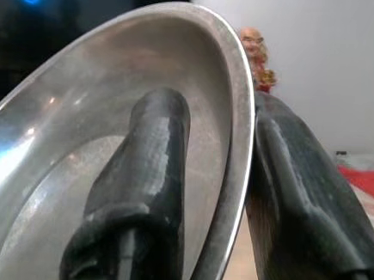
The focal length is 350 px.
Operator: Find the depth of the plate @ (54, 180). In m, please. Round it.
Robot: Depth: 0.19 metres.
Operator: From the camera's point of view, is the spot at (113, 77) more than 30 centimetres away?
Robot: no
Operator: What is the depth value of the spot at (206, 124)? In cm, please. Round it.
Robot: 12 centimetres or so.
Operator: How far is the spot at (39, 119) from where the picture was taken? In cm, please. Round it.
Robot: That's 21 centimetres.
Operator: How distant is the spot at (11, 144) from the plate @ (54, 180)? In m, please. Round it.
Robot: Approximately 0.04 metres.
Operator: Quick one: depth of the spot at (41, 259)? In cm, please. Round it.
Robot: The depth is 16 centimetres.
